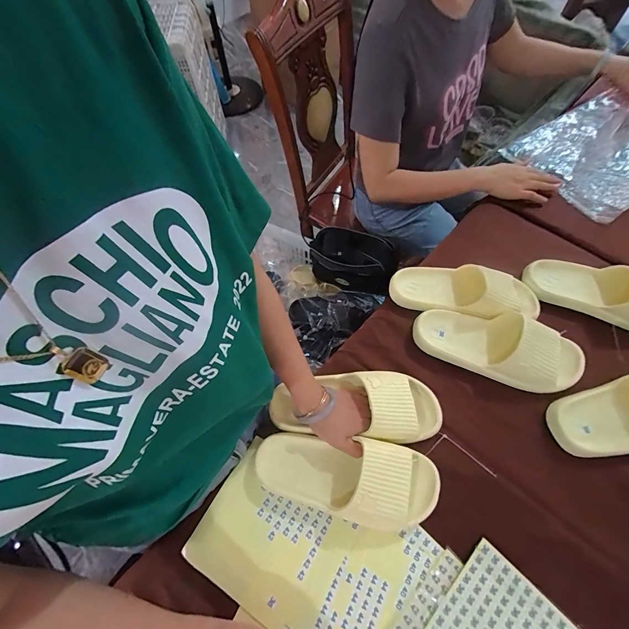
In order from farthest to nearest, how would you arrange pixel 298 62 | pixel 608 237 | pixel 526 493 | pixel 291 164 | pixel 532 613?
pixel 291 164 → pixel 298 62 → pixel 608 237 → pixel 526 493 → pixel 532 613

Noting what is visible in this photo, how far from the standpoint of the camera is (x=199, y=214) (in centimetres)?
24.0

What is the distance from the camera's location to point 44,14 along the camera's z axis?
0.14 metres

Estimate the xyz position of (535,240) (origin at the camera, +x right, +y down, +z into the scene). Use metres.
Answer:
(0.442, -0.148, 0.632)

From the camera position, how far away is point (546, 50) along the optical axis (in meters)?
0.92

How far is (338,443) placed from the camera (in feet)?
1.43

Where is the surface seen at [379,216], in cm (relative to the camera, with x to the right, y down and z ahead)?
(20.3, -30.5, 98.9)

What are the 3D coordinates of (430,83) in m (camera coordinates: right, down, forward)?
(0.254, -0.506, 0.693)

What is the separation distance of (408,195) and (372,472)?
611mm

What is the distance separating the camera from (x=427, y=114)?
0.73m

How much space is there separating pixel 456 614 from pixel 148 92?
0.59 metres

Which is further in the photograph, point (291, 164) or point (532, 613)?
point (291, 164)

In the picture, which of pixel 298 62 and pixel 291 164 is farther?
pixel 291 164

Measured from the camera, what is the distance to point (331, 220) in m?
1.21

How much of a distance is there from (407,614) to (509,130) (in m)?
1.62

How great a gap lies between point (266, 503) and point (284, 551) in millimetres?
61

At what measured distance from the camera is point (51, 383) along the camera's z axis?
0.590 ft

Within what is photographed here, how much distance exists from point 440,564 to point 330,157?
3.754 feet

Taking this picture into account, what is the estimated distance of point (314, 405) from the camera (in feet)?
1.45

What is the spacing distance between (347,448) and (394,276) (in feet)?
1.02

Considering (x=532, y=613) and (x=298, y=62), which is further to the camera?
(x=298, y=62)

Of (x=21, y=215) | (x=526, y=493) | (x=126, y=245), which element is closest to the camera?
(x=21, y=215)

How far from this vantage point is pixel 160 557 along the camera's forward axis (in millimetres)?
426
